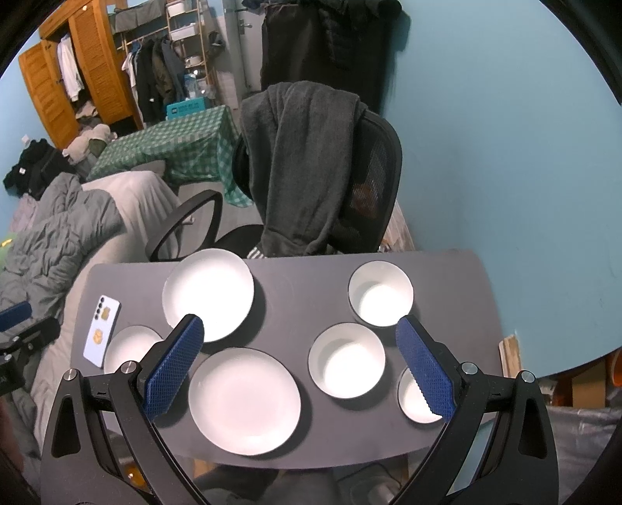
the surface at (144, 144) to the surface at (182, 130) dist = 0.289 metres
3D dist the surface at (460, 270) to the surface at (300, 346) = 0.350 metres
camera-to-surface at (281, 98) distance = 0.427 metres
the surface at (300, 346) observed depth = 0.356 metres
